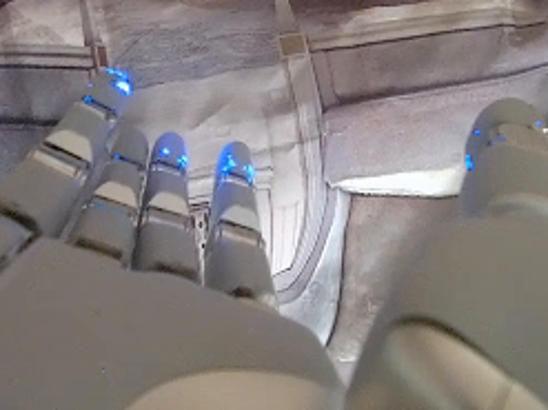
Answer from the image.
> Give me the depth of the spot at pixel <544, 83>. In cm, please.
55.0 cm
> From where this photo was taken, how far away is the spot at pixel <322, 36> (cm)?
47.1 cm
> Calculate the distance from the spot at pixel <80, 14> to the spot at pixel <322, 36>. In cm, please.
23.3 cm
> distance camera the spot at pixel <407, 131>
In cm, please.
50.4 cm
